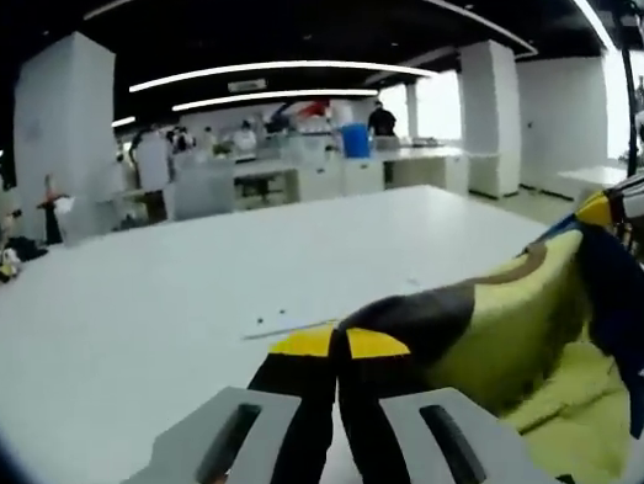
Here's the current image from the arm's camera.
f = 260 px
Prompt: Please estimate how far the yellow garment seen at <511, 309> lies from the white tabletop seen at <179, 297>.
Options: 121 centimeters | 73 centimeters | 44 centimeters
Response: 44 centimeters

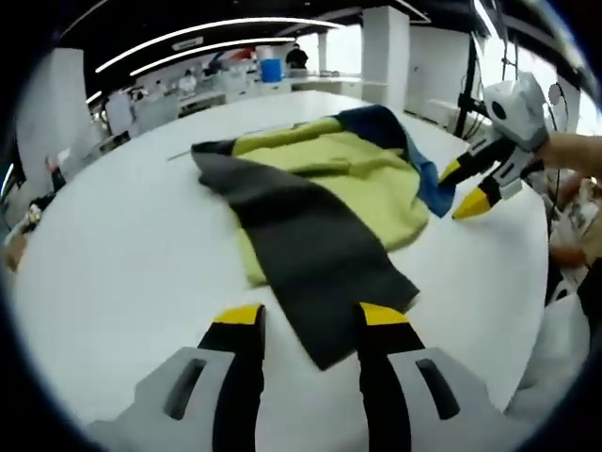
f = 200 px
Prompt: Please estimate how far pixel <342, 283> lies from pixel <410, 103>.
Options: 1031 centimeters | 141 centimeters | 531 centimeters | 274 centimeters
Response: 531 centimeters

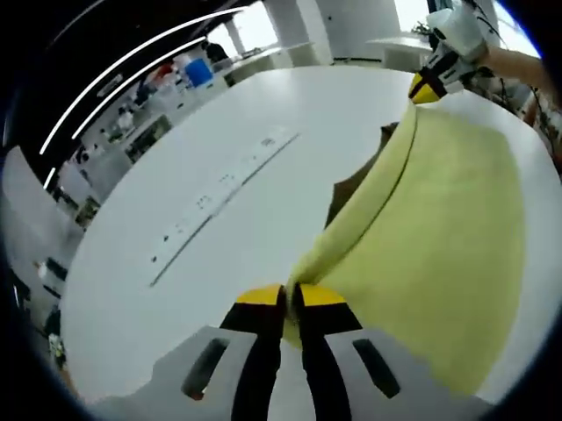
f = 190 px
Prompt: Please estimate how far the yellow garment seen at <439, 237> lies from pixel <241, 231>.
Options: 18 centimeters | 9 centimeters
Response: 18 centimeters

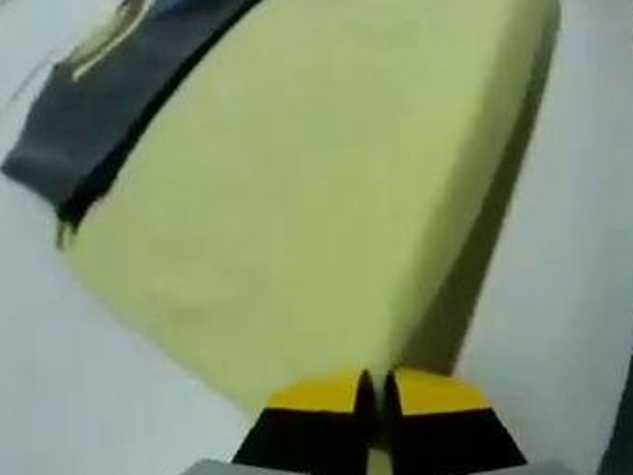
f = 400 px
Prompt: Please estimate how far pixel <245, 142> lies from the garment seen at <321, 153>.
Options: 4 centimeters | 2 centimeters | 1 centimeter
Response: 4 centimeters

